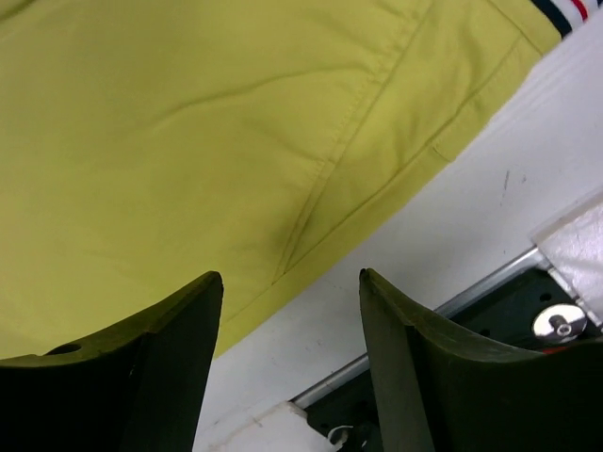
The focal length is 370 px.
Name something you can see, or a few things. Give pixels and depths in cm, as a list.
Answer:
- trousers (236, 151): 19.1 cm

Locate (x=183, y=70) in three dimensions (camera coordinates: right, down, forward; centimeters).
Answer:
(-5.7, -7.5, 17.4)

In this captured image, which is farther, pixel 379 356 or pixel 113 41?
pixel 113 41

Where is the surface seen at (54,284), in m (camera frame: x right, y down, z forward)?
(-0.163, 0.037, 0.241)

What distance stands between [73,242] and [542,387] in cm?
24.8

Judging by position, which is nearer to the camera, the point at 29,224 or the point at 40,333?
the point at 29,224

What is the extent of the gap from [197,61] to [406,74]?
0.10m

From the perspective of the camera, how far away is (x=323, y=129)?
0.597ft

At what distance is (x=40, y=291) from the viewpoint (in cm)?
24.4

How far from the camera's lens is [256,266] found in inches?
8.72

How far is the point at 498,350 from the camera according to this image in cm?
6.8

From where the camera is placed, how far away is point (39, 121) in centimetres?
19.1

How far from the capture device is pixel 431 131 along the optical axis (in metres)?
0.18

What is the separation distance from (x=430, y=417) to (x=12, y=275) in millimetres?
273

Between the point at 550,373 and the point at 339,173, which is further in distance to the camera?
the point at 339,173

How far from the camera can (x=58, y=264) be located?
0.764 ft

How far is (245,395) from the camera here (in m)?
0.28

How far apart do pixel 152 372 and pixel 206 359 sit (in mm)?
45
